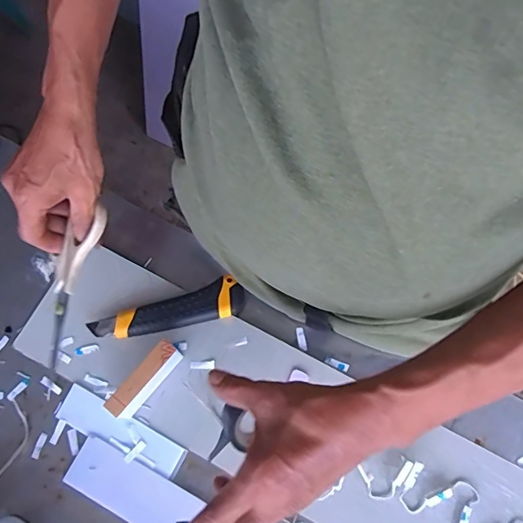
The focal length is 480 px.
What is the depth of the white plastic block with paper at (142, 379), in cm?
46.5
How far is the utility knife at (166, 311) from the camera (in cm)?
49.6
